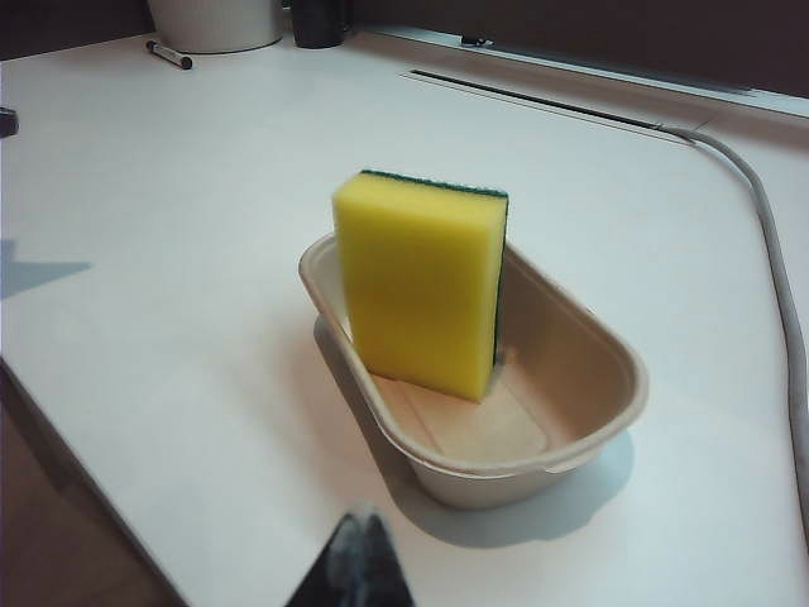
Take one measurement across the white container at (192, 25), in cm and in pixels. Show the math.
Actual span ~ 18.3 cm
Opposite edges: (156, 26), (279, 26)
Span in the image = 279 - 156 = 123 px
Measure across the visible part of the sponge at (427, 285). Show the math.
Actual span ~ 7.2 cm
Opposite edges: (342, 278), (497, 291)
Span in the image = sqrt((497 - 342)**2 + (291 - 278)**2) = 156 px
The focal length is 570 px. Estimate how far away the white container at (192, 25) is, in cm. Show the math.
Depth = focal length * actual span / span in the image = 570 * 18.3 / 123 = 84.8 cm
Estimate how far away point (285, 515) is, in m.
0.24
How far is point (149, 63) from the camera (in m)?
0.84
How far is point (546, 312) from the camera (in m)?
0.29
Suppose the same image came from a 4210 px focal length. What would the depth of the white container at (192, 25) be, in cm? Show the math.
Depth = focal length * actual span / span in the image = 4210 * 18.3 / 123 = 626.4 cm
